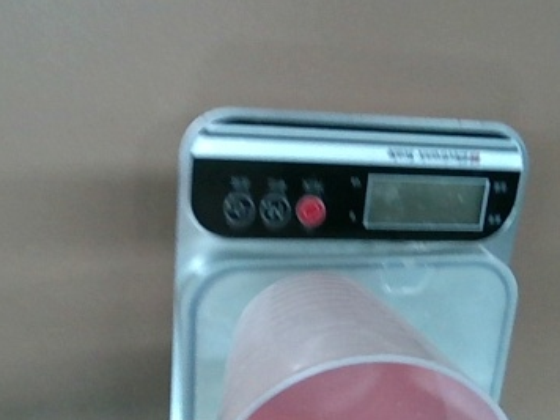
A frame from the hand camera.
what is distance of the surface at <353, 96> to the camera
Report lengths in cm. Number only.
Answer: 25.8
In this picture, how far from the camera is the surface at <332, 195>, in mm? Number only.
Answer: 243
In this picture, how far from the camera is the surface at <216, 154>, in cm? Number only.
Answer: 22.9
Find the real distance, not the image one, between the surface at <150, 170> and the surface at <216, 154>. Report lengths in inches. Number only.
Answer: 1.3
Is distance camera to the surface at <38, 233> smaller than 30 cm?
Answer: yes
